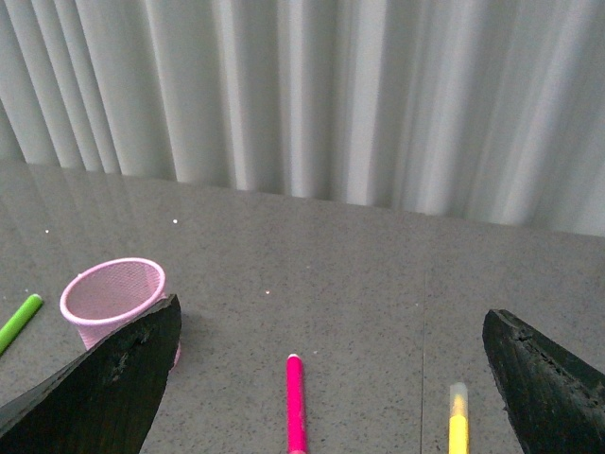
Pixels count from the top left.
planar TCP move to the yellow marker @ 458,392 - right by 14 cm; down by 24 cm
alignment offset from the gripper's centerline to the pink pen @ 295,396 - left by 2 cm; down by 24 cm
gripper approach distance the cup @ 116,290 - 23 cm
gripper approach distance the pink pen @ 295,396 - 15 cm
